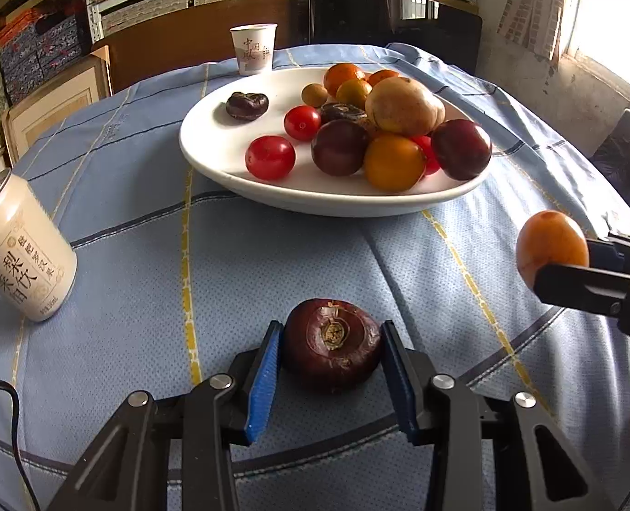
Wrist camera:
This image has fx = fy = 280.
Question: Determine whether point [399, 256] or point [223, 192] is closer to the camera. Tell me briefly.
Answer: The closer one is point [399, 256].

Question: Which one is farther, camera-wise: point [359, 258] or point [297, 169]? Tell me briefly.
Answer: That's point [297, 169].

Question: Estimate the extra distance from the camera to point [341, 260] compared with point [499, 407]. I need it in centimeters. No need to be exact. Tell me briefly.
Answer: That's about 9 cm.

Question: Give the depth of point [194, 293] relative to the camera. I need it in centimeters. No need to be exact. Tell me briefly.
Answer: Approximately 14 cm.

